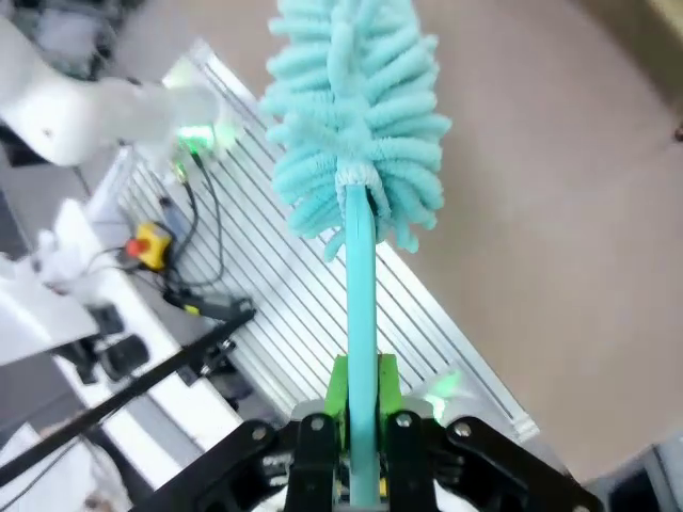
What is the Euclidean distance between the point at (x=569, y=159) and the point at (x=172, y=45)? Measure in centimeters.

180.7 centimeters

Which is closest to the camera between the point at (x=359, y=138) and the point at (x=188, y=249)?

the point at (x=359, y=138)

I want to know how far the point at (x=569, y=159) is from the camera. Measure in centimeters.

39.6 centimeters

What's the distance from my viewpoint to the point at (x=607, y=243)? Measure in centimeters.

40.0 centimeters

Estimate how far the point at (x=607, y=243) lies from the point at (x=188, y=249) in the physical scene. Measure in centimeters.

78.3 centimeters

